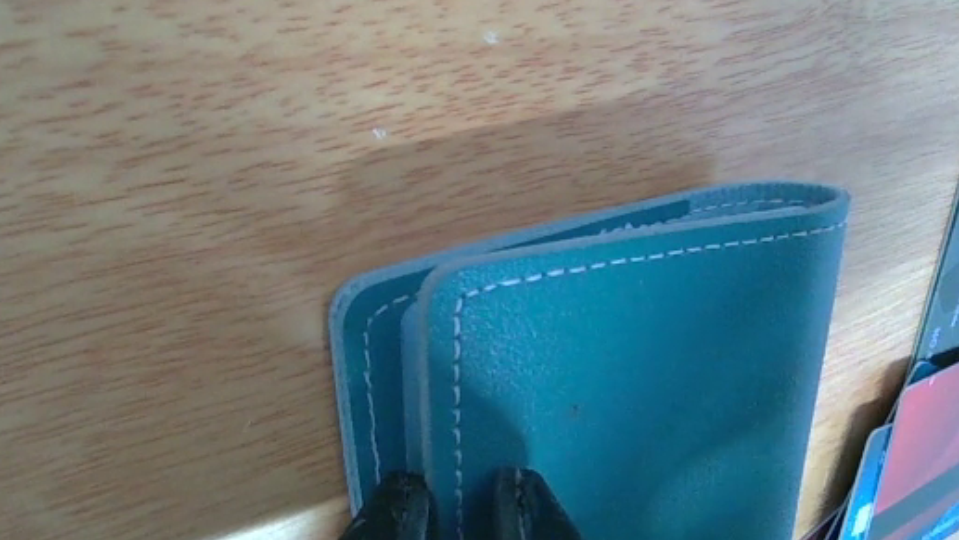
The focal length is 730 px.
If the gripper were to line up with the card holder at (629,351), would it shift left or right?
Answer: Right
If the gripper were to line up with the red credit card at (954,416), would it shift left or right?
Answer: Right
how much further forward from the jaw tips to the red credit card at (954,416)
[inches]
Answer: 3.6 inches
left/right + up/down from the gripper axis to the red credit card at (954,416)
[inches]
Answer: Right 5.4 inches / down 2.2 inches
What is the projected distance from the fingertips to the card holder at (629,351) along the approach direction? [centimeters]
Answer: 1.0 centimeters
